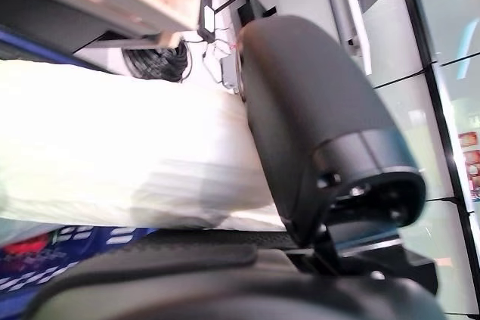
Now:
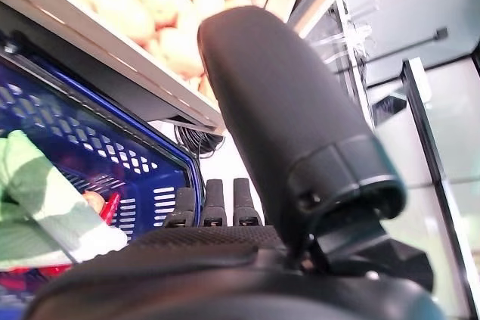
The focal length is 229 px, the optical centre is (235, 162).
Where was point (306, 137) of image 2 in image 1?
moved
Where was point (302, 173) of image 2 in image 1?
on the gripper
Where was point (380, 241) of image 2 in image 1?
on the gripper
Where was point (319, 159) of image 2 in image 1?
moved
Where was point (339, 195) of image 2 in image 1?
on the gripper
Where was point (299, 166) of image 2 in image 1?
on the gripper
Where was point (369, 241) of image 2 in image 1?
on the gripper
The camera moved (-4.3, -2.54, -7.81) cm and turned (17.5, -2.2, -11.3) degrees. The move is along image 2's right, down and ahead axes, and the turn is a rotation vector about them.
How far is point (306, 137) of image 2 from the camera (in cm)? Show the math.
Same point in image 1: it moved, so can't triangulate
Depth ~ 5.5 cm
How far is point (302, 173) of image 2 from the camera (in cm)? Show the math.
Same point in image 1: it moves with the camera, so can't triangulate
Depth ~ 5.4 cm
